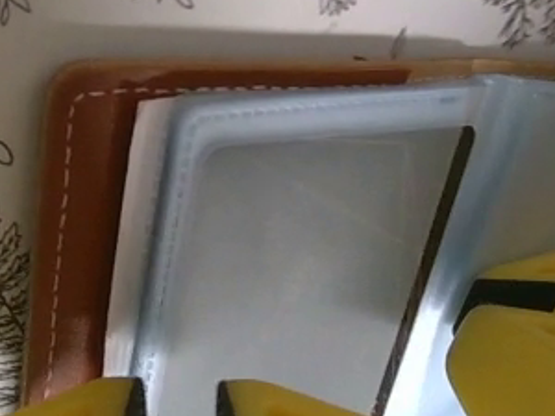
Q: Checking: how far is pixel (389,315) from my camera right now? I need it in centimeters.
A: 13.6 centimeters
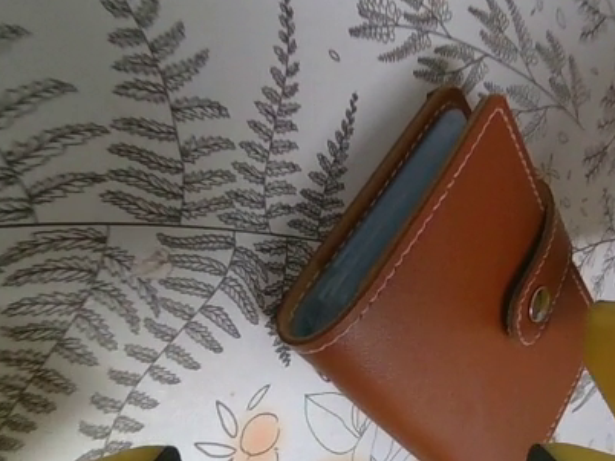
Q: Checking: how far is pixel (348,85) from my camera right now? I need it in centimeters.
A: 13.1 centimeters
